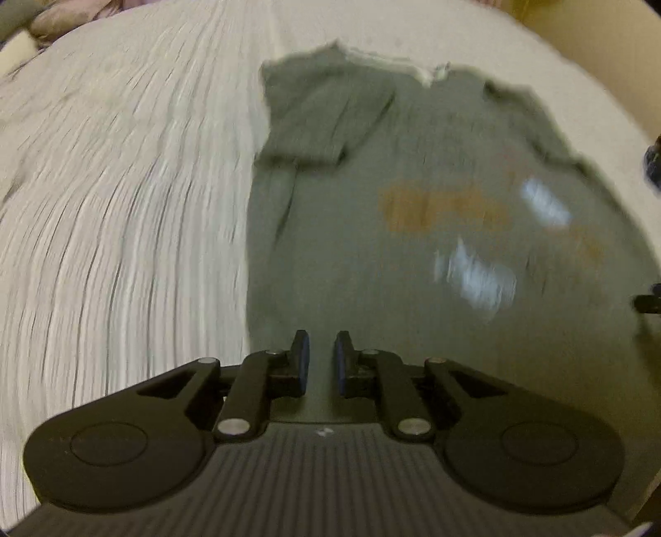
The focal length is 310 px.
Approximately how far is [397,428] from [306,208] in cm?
18.7

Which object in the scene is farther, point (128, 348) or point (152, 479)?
point (128, 348)

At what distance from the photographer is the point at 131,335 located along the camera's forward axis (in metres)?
0.172

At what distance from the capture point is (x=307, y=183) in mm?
237

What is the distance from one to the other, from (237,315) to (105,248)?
0.134 m

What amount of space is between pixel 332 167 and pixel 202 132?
147mm

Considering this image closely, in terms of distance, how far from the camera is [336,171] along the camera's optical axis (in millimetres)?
245

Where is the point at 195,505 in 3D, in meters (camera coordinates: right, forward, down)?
(-0.023, 0.038, 0.040)

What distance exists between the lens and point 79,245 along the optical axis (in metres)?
0.201

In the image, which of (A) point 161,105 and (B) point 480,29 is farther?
(B) point 480,29

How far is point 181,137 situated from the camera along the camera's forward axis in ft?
0.892

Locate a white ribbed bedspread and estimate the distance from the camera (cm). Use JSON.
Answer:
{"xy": [123, 206], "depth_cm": 22.4}

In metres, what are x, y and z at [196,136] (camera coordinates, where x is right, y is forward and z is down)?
(-0.135, 0.274, -0.141)

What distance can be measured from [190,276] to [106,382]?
96 mm

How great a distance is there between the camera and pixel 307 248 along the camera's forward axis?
0.207 metres

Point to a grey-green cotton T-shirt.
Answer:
(413, 256)

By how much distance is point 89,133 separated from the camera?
0.282m

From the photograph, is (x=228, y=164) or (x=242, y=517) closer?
(x=242, y=517)

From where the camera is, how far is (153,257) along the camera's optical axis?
20.1 centimetres
